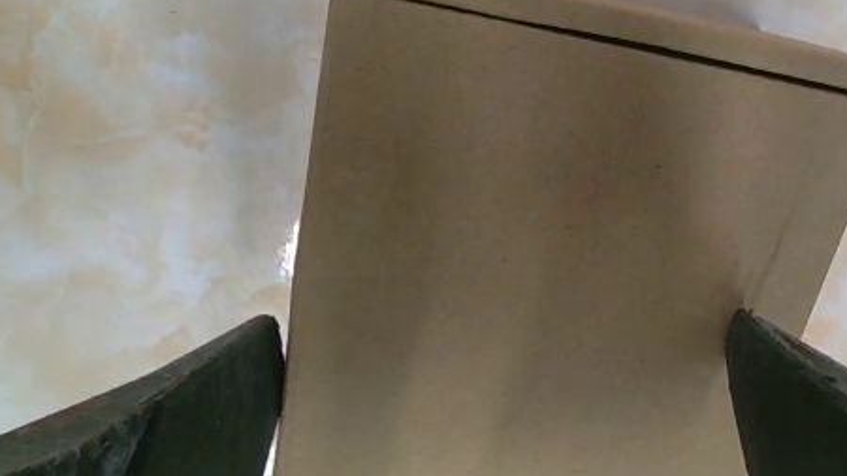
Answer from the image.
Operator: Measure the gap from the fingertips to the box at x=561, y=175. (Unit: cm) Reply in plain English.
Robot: About 3.7 cm from the box at x=561, y=175.
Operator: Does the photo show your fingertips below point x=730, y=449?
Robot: No.
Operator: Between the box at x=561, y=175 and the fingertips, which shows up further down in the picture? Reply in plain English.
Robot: In the picture, the fingertips appear further down.
